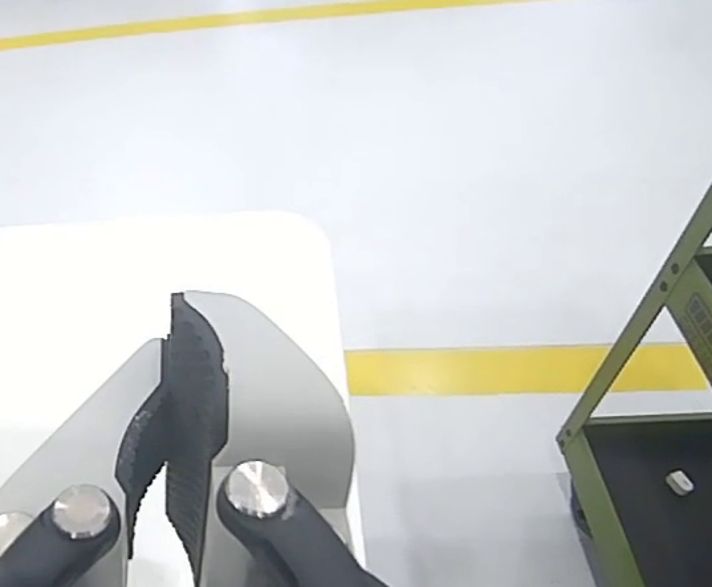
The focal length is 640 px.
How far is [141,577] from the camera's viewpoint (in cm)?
32.1

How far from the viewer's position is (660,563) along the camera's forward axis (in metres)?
0.852

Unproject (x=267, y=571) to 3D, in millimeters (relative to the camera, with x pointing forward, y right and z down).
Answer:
(80, -11, 36)

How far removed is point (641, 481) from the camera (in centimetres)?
93.4

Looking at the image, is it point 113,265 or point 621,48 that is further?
point 621,48

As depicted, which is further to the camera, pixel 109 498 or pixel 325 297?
pixel 325 297

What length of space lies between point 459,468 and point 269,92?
1209mm

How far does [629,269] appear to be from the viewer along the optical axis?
1421 mm

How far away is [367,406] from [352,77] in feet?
3.606

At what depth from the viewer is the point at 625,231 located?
1501 mm

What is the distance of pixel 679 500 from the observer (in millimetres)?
924

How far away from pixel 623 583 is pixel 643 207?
93.8cm

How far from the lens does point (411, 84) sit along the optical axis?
6.148 ft

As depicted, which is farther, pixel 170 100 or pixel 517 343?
pixel 170 100

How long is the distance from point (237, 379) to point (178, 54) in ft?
6.830

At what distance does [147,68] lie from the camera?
1.917 m

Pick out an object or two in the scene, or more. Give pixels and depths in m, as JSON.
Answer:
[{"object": "green cart", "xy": [679, 465], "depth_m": 0.961}]

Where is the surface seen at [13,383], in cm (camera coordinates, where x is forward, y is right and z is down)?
(39.8, -23.6, 6.2)
